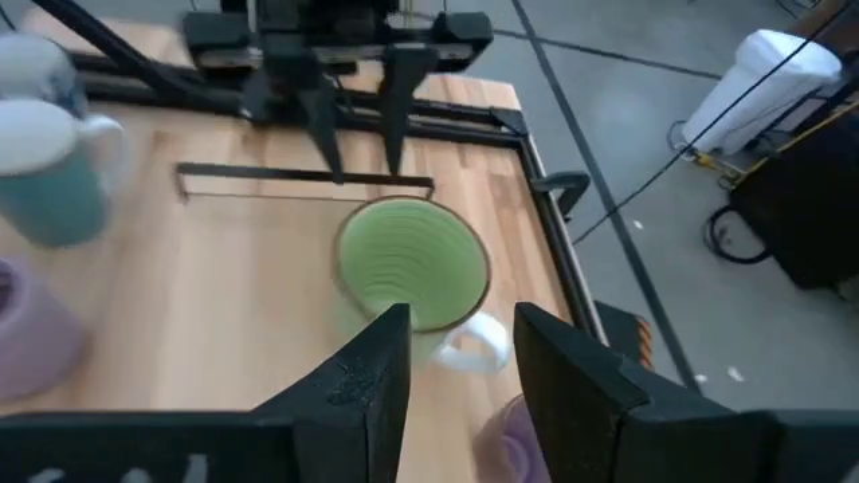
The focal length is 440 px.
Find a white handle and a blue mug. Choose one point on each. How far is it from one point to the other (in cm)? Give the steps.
White handle: at (97, 126), depth ~ 41.6 cm
Blue mug: at (55, 189), depth ~ 38.3 cm
Gap across the image ~ 6.6 cm
Depth gap = 41.6 - 38.3 = 3.3 cm
Total distance = sqrt(gap across the image**2 + depth gap**2) = sqrt(6.6**2 + 3.3**2) = 7.4 cm
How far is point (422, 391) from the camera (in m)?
0.46
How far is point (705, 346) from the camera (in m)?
1.70
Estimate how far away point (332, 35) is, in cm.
26.4
